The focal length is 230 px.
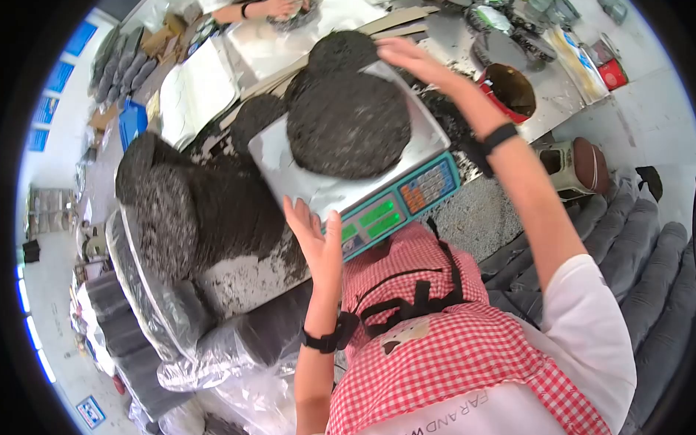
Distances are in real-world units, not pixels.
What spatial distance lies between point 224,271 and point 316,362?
0.548 m

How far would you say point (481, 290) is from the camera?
35.6 centimetres

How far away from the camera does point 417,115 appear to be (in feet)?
1.260

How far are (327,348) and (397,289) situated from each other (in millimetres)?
150

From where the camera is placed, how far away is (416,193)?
42.7 cm

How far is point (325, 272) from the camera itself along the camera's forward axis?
1.003 ft

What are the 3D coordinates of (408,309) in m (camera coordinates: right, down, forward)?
(0.089, 0.135, 0.310)

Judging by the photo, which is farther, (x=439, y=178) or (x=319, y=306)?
(x=439, y=178)

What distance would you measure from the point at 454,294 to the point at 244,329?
638mm

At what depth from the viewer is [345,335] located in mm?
354

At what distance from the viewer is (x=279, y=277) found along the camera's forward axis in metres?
0.665

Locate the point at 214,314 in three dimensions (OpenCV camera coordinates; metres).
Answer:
(-0.517, 0.357, 0.702)

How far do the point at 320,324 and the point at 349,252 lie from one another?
18.7 centimetres

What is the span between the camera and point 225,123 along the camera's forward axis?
0.664m

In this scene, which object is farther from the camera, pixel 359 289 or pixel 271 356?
pixel 271 356

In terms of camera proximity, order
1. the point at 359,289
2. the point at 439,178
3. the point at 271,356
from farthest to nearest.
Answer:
the point at 271,356 > the point at 359,289 > the point at 439,178

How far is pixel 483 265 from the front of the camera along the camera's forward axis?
118.8 cm

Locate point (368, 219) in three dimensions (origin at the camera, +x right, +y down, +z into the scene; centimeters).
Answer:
(4.0, 0.3, 43.7)

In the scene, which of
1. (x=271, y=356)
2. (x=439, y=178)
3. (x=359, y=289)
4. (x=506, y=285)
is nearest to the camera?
(x=439, y=178)

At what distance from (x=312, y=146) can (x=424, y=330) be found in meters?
0.288

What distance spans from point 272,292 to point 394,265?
1.392 ft

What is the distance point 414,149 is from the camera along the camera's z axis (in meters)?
0.385

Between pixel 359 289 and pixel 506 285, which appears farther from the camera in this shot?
pixel 506 285
